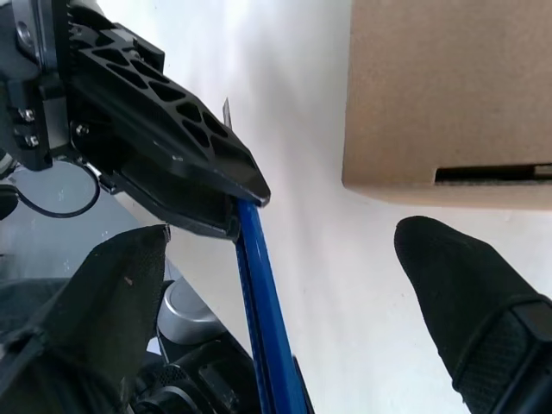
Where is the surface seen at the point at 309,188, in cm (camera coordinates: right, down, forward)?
(2.2, -0.9, 18.7)

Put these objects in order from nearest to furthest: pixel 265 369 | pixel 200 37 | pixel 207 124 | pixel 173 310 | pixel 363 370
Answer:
pixel 265 369 → pixel 207 124 → pixel 363 370 → pixel 200 37 → pixel 173 310

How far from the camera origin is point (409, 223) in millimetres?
92

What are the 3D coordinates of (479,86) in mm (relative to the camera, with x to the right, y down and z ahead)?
(52, -29, 83)

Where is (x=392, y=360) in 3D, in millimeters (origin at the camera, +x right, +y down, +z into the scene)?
(55, 69, 150)

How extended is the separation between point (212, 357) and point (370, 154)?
0.318 m

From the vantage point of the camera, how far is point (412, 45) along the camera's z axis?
0.095 m

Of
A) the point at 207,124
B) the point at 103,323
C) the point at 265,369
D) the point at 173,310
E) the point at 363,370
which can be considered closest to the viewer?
the point at 103,323

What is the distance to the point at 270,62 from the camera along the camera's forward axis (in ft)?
0.712

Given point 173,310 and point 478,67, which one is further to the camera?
point 173,310

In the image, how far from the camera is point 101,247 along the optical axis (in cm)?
7.7

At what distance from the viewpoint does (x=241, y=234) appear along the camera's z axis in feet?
0.349

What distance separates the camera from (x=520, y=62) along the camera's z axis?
0.256 ft

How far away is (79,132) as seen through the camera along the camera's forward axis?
116 mm

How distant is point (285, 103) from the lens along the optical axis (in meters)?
0.205

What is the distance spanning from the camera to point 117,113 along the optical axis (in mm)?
99

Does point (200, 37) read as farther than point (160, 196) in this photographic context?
Yes

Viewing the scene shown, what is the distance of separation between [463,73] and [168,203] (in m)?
0.093

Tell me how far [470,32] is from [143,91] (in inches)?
3.50

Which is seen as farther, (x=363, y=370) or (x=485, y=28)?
(x=363, y=370)

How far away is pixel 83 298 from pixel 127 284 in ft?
0.035
